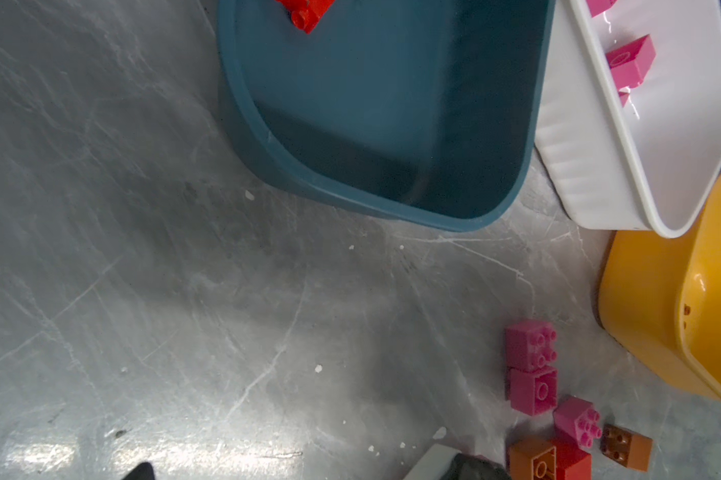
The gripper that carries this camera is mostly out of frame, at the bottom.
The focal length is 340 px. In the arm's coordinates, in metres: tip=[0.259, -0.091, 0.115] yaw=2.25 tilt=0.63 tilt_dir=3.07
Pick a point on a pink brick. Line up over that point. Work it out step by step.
Pink brick: at (530, 384)
Spot straight below the gripper: (233, 380)
Offset right in the picture ≈ 0.226 m
Offset up in the picture ≈ -0.028 m
Picture right, in the arm's axes = (cos(yaw), sin(yaw)) = (cos(2.25), sin(2.25)) = (-0.628, 0.778)
Picture up, in the arm's axes = (-sin(yaw), cos(yaw)) = (-0.778, -0.628)
Move = offset right * picture right + offset up * picture up = 0.226 * (-0.628, 0.778) + (-0.028) * (-0.778, -0.628) = (-0.120, 0.193) m
New position = tip + move = (0.259, -0.091) + (-0.120, 0.193) = (0.139, 0.102) m
Length of the move = sqrt((-0.120)^2 + 0.193^2) = 0.227 m
Lined up before moving (within 0.02 m)? 0.227 >= 0.02, so no
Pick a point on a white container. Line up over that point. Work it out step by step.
White container: at (632, 161)
Spot straight below the gripper: (233, 380)
Offset right in the picture ≈ 0.247 m
Offset up in the picture ≈ 0.122 m
Picture right, in the arm's axes = (cos(yaw), sin(yaw)) = (cos(2.25), sin(2.25)) = (-0.628, 0.778)
Picture up, in the arm's axes = (-sin(yaw), cos(yaw)) = (-0.778, -0.628)
Move = offset right * picture right + offset up * picture up = 0.247 * (-0.628, 0.778) + 0.122 * (-0.778, -0.628) = (-0.250, 0.116) m
New position = tip + move = (0.259, -0.091) + (-0.250, 0.116) = (0.009, 0.025) m
Length of the move = sqrt((-0.250)^2 + 0.116^2) = 0.276 m
Lined up before moving (within 0.02 m)? 0.276 >= 0.02, so no
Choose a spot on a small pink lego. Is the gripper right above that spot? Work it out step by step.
Small pink lego: at (530, 338)
Spot straight below the gripper: (233, 380)
Offset right in the picture ≈ 0.228 m
Offset up in the picture ≈ 0.006 m
Picture right, in the arm's axes = (cos(yaw), sin(yaw)) = (cos(2.25), sin(2.25)) = (-0.628, 0.778)
Picture up, in the arm's axes = (-sin(yaw), cos(yaw)) = (-0.778, -0.628)
Move = offset right * picture right + offset up * picture up = 0.228 * (-0.628, 0.778) + 0.006 * (-0.778, -0.628) = (-0.148, 0.174) m
New position = tip + move = (0.259, -0.091) + (-0.148, 0.174) = (0.111, 0.083) m
Length of the move = sqrt((-0.148)^2 + 0.174^2) = 0.228 m
Lined up (within 0.02 m)? 0.228 >= 0.02, so no
